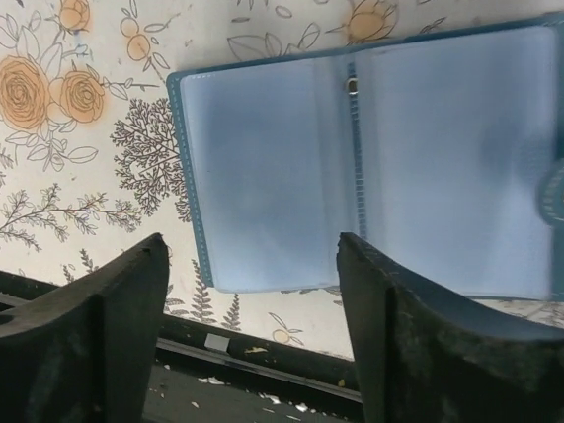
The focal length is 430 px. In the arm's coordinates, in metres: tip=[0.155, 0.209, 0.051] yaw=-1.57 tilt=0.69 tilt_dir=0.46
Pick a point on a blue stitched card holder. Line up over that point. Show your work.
Blue stitched card holder: at (412, 141)
Spot straight below the gripper: (281, 214)
Offset right in the picture ≈ 0.049 m
Offset up in the picture ≈ 0.031 m
Picture right, in the arm's axes = (cos(yaw), sin(yaw)) = (cos(-1.57), sin(-1.57)) = (0.001, -1.000)
Picture up, in the arm's axes = (-sin(yaw), cos(yaw)) = (1.000, 0.001)
Move = offset right × picture right + offset up × picture up = 0.049 × (0.001, -1.000) + 0.031 × (1.000, 0.001) = (0.031, -0.049) m
Target = tip + move = (0.155, 0.209) + (0.031, -0.049) = (0.186, 0.160) m
Length of the move = √(0.031² + (-0.049)²) = 0.058 m
Lined up to begin with (within 0.02 m)? 0.058 ≥ 0.02, so no
